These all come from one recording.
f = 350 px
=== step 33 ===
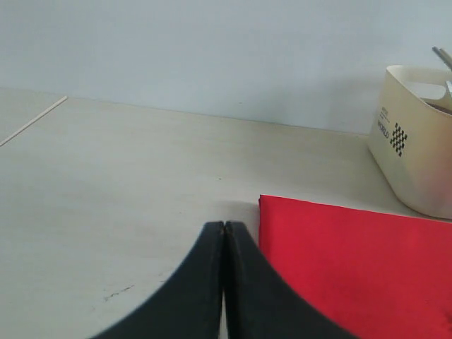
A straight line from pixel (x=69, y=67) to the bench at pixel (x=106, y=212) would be 38 centimetres long.
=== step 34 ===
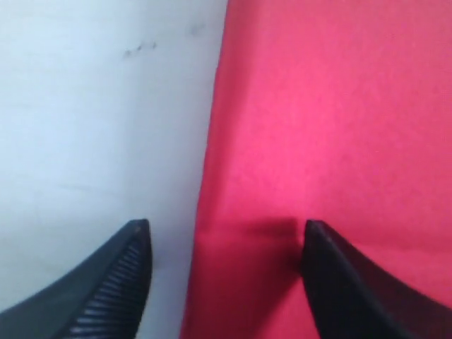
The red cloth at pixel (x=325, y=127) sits 12 centimetres from the camera.
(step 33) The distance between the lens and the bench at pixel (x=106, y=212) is 42 centimetres.
